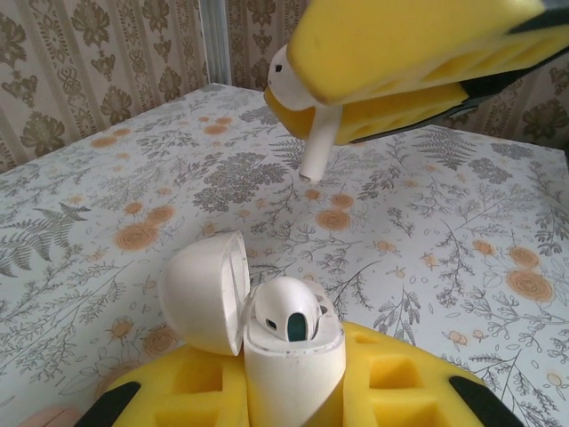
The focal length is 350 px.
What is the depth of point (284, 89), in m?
0.078
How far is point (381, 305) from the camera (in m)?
0.306
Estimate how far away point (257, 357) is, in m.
0.061
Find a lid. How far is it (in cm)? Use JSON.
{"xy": [204, 282], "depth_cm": 6.1}
